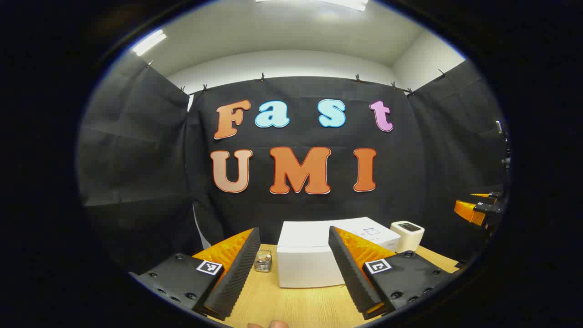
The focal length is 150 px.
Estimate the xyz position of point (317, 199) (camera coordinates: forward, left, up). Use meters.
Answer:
(0.842, -0.164, -0.225)

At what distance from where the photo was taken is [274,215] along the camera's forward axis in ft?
2.82

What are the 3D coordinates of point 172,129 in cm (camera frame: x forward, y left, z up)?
(78.5, 87.4, 31.2)

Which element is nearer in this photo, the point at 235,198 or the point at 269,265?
the point at 269,265

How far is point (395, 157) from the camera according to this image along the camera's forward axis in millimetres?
813

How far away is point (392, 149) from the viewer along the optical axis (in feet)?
2.69

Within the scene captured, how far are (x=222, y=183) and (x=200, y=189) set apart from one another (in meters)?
0.22

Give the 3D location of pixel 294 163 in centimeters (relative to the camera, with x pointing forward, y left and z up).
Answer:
(86.6, -2.5, 2.0)

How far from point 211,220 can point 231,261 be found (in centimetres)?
108.6

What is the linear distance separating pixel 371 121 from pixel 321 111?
0.36 meters

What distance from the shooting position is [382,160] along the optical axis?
0.82 meters

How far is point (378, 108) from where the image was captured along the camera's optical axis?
0.86 metres

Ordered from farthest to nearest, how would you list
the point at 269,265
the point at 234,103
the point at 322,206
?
the point at 234,103 > the point at 322,206 > the point at 269,265

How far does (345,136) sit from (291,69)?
31.53 inches

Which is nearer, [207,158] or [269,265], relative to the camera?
[269,265]

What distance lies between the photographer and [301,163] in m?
0.87

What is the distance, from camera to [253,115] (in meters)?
0.93

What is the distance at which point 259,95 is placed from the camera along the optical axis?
0.95m

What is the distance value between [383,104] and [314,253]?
3.815 feet

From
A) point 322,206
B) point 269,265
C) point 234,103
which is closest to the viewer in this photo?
point 269,265

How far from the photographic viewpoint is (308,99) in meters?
0.92

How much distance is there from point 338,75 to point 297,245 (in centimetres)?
133.4

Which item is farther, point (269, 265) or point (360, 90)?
point (360, 90)
